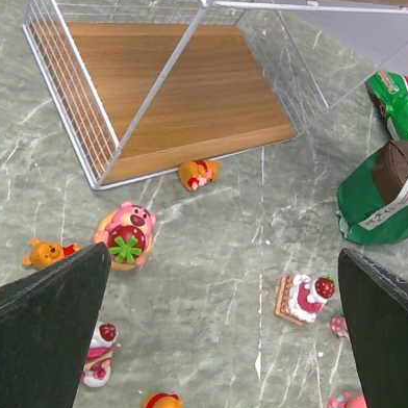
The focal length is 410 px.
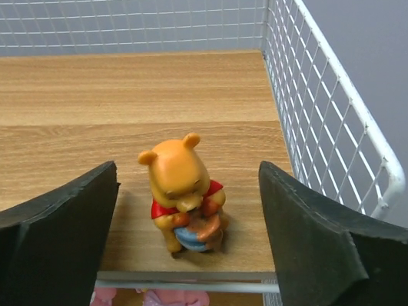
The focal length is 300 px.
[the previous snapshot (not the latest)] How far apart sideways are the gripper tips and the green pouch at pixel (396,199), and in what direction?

194 millimetres to the right

